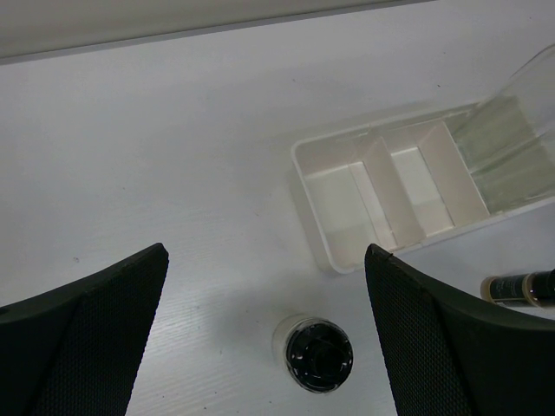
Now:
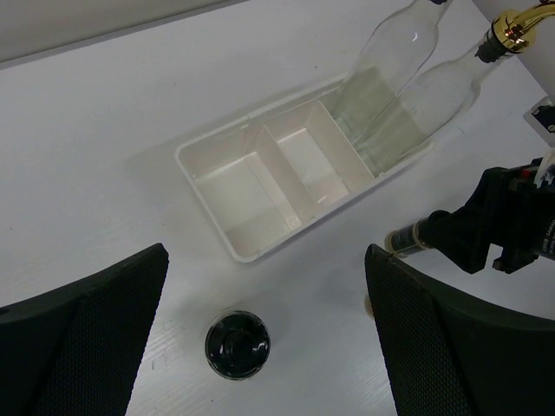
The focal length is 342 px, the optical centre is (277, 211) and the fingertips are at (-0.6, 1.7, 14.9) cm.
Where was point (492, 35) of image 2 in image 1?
out of view
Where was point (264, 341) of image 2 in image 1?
[350, 359]
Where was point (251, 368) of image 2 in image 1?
[331, 384]
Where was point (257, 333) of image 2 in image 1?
[344, 349]
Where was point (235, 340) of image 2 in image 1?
[319, 351]
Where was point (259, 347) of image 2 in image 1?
[346, 365]
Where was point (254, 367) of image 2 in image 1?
[334, 384]
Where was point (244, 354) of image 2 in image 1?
[331, 368]
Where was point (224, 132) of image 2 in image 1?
[343, 135]
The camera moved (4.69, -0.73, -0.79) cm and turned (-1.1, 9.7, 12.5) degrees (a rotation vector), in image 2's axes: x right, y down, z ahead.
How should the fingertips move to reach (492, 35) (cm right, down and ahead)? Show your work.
In image 1: out of view, so can't triangulate
Depth by eye ≈ 26.6 cm
Right of the camera ≈ 17.0 cm
Down from the camera ≈ -13.9 cm
From the fingertips = (right, down, depth) - fingertips = (17.0, -13.9, 26.6) - (-0.6, 1.7, 14.9) = (17.6, -15.6, 11.7) cm
Would closing now pinch that exact spot? no
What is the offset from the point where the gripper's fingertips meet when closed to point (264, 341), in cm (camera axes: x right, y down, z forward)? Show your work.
In image 1: (350, 359)
Lens distortion: small
With the camera's turn undone = (350, 359) rotated by (1.1, -9.7, -12.5) degrees = (319, 335)
Disparity in x = 319 - 264 = 55 px
Pixels from centre = 319 - 277 = 42 px
Depth = (focal length · move right - pixels from centre · move ahead) / disparity = (342 · 4.69 - 42 · (-0.79)) / 55 = (1603.98 - (-33.18)) / 55 = 1637.16 / 55 = 29.8 cm
Right of the camera = (x - centre x) · depth / focal length = (264 - 277) · 29.8 / 342 = -1.1 cm
Down from the camera = (y - centre y) · depth / focal length = (341 - 211) · 29.8 / 342 = 11.3 cm
From the fingertips = (right, down, depth) - fingertips = (-1.1, 11.3, 29.8) - (-0.6, 1.7, 14.9) = (-0.5, 9.6, 14.9) cm
Would closing now pinch that exact spot? no
